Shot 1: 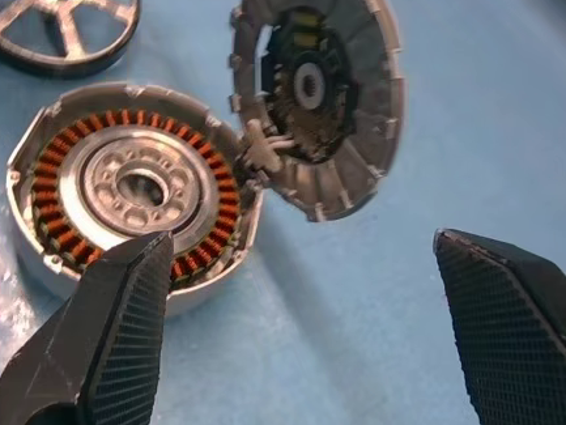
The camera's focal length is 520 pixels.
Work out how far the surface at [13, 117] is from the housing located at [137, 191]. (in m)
0.078 meters
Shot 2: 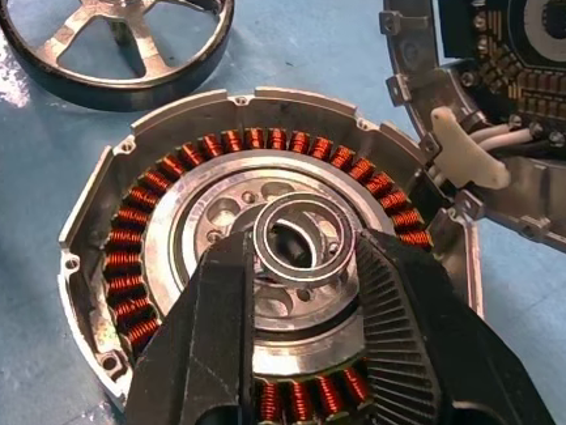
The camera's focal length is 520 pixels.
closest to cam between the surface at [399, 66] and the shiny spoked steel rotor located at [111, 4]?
The surface at [399, 66]
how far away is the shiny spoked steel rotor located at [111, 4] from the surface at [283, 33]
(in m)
0.073 meters
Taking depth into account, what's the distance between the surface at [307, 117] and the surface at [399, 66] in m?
0.029 meters
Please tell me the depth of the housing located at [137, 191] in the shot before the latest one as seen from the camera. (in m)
0.198 meters
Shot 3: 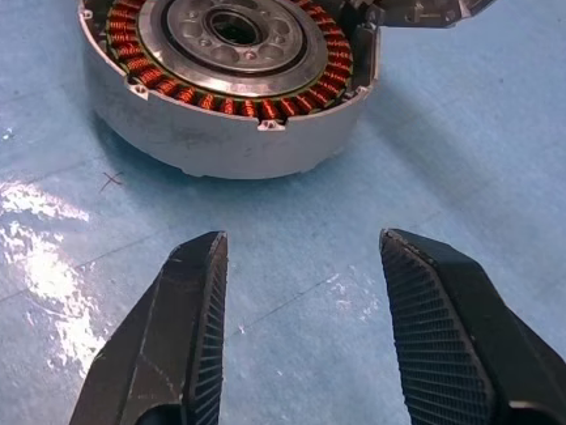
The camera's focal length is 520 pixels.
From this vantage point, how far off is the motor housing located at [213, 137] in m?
0.137 meters
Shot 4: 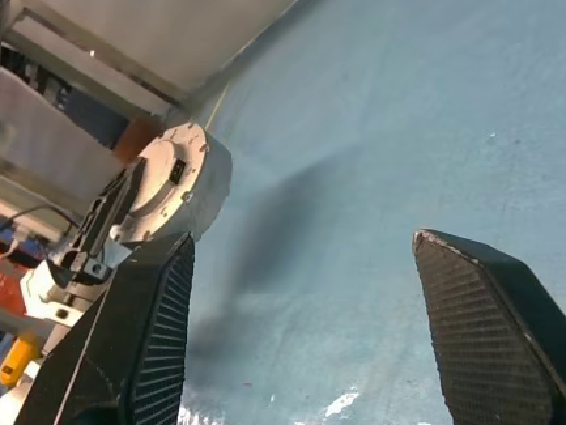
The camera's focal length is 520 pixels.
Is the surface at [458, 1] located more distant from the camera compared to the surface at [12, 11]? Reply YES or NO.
NO
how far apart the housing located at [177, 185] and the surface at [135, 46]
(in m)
0.650 meters
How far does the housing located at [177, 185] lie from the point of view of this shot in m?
0.319 meters
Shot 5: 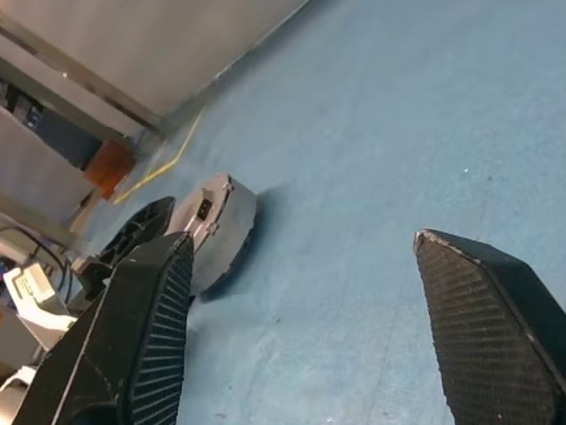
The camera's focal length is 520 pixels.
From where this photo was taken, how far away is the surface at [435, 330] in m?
0.099 meters
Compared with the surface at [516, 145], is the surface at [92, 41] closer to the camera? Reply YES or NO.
NO
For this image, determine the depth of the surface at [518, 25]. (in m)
0.265 meters
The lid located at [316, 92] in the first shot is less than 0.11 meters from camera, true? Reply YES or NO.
NO
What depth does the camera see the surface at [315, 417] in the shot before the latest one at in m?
0.237 meters
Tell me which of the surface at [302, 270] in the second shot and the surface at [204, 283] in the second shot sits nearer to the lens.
The surface at [204, 283] in the second shot
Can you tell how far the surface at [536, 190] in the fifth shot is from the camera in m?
0.203 meters
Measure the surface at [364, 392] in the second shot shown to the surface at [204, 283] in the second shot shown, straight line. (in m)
0.047 meters
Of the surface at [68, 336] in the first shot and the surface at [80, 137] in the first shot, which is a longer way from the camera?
The surface at [80, 137] in the first shot
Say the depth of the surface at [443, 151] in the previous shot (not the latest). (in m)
0.258 meters
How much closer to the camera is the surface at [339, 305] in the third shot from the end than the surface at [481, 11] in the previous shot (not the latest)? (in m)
0.144 meters
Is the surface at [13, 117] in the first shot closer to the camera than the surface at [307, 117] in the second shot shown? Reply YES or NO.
NO
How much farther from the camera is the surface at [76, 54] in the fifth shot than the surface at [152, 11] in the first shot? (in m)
0.588 meters
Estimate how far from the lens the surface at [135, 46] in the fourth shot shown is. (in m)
0.876 meters
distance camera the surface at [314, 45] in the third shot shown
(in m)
0.169 meters
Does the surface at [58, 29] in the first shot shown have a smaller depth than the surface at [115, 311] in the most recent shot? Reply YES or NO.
NO
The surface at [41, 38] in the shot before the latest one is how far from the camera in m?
0.929 meters
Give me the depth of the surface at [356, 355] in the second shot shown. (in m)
0.111 meters
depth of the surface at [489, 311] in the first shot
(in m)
0.088 meters
